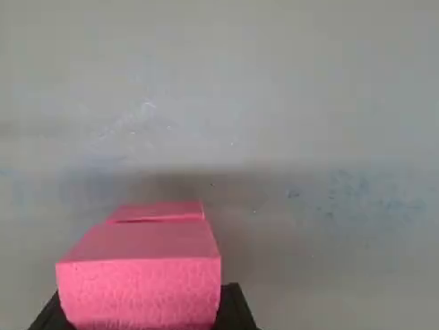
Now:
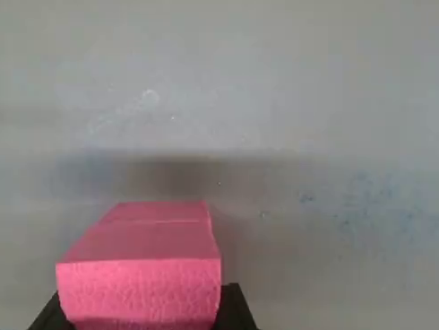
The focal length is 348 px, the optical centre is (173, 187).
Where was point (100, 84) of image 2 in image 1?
[102, 99]
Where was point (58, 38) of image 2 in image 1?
[63, 58]
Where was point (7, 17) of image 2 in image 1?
[17, 42]
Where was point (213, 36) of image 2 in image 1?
[203, 52]
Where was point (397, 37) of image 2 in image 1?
[368, 48]
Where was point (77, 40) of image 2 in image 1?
[80, 60]
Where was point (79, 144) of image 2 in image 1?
[84, 154]
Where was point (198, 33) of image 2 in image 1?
[189, 50]
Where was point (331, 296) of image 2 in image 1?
[322, 287]
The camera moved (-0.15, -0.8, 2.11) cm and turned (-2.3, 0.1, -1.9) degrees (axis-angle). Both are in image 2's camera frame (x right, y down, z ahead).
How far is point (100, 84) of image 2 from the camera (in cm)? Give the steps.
In image 1: (102, 99)
Lens distortion: small
Corrected for the turn = (102, 99) rotated by (2.3, -0.1, 1.9) degrees = (104, 82)
Disparity in x = 104 - 100 = 4 px, too small to triangulate
Estimated depth ≈ 23.4 cm
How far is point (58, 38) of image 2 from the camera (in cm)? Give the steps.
In image 1: (63, 58)
Lens distortion: small
Corrected for the turn = (63, 58) rotated by (2.3, -0.1, 1.9) degrees = (65, 38)
Disparity in x = 65 - 58 = 7 px, too small to triangulate
Estimated depth ≈ 23.0 cm
